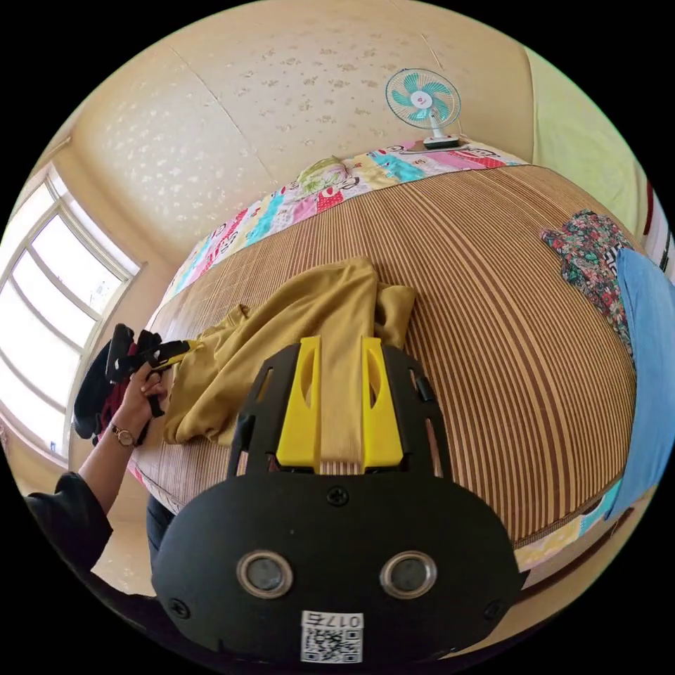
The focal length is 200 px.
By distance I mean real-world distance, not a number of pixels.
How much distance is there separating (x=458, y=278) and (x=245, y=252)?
77.5 cm

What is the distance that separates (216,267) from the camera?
774mm

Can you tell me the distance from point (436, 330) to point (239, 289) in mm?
560

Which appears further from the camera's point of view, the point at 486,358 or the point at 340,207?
the point at 340,207

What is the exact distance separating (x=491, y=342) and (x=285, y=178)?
155.1 centimetres

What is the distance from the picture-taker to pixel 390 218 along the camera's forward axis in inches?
17.29

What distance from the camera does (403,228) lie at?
40.3 cm

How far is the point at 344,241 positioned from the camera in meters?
0.461

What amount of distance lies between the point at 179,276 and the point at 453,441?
1.708 meters

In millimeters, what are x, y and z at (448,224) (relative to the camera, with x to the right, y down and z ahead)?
(242, -268, 353)

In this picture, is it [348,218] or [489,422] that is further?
[348,218]

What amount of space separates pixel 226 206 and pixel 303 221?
3.634 feet

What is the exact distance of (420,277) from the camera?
0.313 metres

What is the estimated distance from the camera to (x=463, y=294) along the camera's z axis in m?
0.268

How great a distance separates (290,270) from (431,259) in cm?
34.3

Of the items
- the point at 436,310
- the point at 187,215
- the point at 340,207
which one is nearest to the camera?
the point at 436,310

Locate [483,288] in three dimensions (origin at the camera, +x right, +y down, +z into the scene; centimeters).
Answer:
(22.7, -9.0, 25.7)

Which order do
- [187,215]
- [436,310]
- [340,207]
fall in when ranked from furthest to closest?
[187,215] > [340,207] > [436,310]

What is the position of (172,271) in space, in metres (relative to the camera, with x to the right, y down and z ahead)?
(-1.658, -0.736, 1.484)

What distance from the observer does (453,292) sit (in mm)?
276

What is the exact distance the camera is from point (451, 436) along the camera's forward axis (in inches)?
7.39

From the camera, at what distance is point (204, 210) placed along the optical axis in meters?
1.160

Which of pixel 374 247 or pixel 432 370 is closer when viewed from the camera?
pixel 432 370
